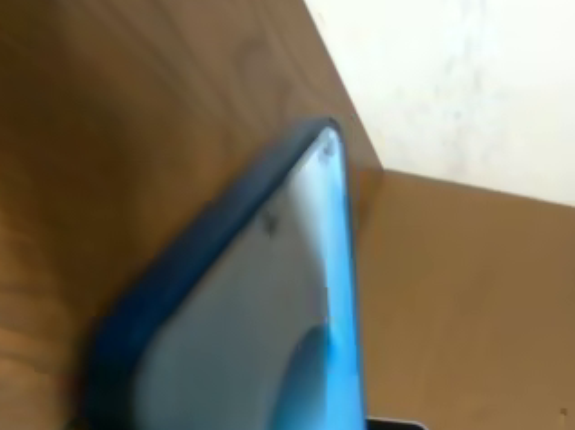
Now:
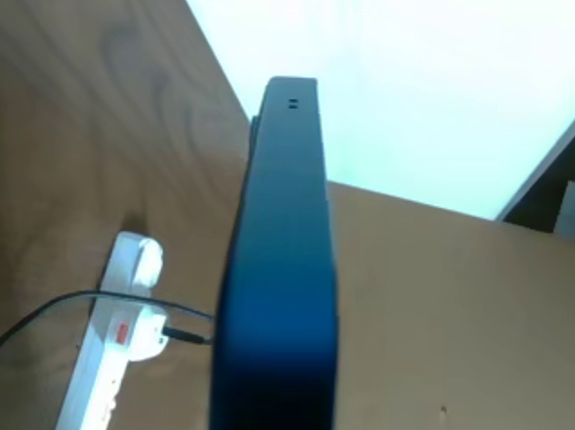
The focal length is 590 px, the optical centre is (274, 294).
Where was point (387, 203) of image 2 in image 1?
[500, 200]
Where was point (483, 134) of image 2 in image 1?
out of view
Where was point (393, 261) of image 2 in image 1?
[507, 259]
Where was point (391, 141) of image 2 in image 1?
[508, 137]
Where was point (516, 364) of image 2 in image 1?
out of view
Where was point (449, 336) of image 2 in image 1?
[568, 337]
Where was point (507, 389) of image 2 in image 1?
out of view
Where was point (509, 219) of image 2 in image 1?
out of view
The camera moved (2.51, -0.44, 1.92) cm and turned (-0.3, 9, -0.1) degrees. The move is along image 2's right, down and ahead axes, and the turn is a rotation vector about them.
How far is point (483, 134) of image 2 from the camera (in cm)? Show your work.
Match in image 1: out of view, so can't triangulate
Depth ≈ 61.9 cm
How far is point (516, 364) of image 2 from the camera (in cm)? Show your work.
Match in image 1: out of view, so can't triangulate
Depth ≈ 84.0 cm
